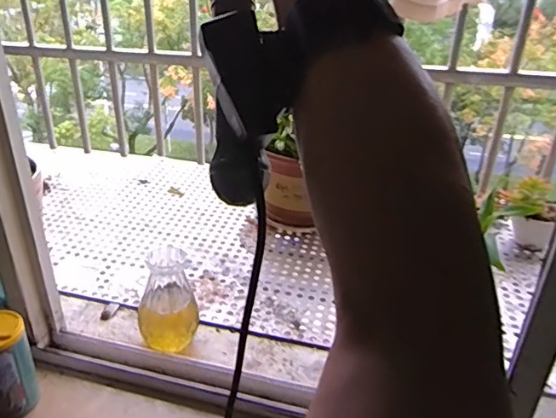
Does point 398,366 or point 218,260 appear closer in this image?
point 398,366

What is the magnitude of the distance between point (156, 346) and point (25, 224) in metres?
0.264

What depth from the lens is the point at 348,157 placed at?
0.770ft

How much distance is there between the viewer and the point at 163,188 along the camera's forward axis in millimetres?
1219

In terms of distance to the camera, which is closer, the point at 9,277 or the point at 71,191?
the point at 9,277

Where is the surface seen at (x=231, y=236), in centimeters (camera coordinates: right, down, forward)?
(-10.2, 5.8, 104.3)

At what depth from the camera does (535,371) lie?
0.464 metres

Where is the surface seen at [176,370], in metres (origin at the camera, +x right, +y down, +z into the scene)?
(-0.136, 0.214, 0.649)

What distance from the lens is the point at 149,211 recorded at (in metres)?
1.128

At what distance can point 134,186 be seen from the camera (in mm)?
1222

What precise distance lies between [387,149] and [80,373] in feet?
1.875

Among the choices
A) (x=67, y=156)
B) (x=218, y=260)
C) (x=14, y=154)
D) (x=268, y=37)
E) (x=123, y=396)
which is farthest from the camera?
(x=67, y=156)

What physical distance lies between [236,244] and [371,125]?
2.660 ft

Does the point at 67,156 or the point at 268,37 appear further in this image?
the point at 67,156

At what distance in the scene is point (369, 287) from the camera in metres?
0.220

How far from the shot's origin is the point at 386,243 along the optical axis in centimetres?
21.9

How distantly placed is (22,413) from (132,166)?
832 millimetres

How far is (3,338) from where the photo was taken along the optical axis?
0.525 metres

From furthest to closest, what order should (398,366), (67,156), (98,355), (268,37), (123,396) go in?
(67,156), (98,355), (123,396), (268,37), (398,366)

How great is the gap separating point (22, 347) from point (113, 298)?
0.301 meters

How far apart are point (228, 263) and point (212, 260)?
32 mm

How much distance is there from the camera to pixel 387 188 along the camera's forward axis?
22.3 cm

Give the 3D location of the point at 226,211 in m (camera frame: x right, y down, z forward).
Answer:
(-0.122, 0.005, 1.125)
